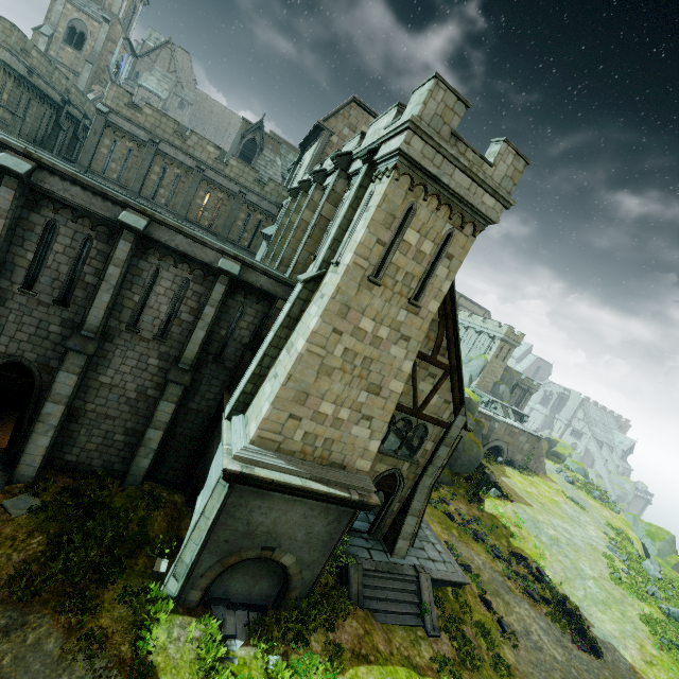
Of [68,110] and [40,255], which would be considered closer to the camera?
[40,255]

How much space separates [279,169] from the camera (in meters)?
43.6

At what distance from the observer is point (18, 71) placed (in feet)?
68.6

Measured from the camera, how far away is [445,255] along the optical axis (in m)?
10.7

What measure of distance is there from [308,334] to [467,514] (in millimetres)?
24262

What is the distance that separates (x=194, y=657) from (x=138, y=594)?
2325 mm

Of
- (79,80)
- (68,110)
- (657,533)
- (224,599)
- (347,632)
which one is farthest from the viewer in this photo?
(657,533)

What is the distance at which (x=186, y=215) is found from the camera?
2541cm

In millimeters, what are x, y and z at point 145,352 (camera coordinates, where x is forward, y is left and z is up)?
(12820, 7312, -501)

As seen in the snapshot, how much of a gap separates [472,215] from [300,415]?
26.7 feet

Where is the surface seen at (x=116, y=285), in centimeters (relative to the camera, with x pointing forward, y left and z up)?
(1151, 757, 182)

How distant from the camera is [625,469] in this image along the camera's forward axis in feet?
256

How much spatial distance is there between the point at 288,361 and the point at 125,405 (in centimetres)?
732

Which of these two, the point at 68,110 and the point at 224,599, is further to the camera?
the point at 68,110

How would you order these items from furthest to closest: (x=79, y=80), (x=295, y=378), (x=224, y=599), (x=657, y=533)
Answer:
(x=657, y=533) → (x=79, y=80) → (x=224, y=599) → (x=295, y=378)

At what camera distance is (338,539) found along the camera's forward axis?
1154cm

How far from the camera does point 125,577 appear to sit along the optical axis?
33.3 ft

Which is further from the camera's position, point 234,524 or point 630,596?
point 630,596

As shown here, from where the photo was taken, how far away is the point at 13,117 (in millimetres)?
20656

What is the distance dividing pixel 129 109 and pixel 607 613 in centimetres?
4564

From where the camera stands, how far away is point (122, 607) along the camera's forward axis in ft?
30.9

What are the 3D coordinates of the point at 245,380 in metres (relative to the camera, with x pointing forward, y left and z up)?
(11.62, 3.22, -1.40)

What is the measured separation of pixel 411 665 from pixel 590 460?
87585 mm
